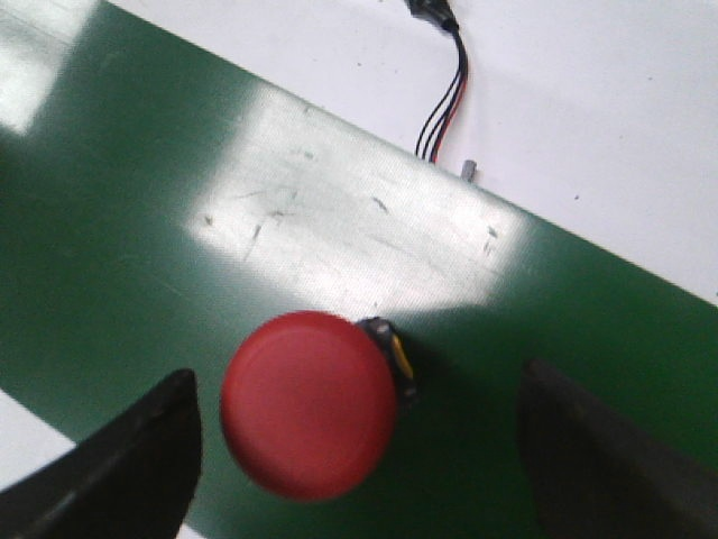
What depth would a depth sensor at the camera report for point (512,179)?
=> 26.4 centimetres.
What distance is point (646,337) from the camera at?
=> 17.9 centimetres.
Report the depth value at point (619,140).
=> 26.0 centimetres.
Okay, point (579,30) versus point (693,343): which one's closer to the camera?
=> Point (693,343).
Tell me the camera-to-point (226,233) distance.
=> 20.4 centimetres.
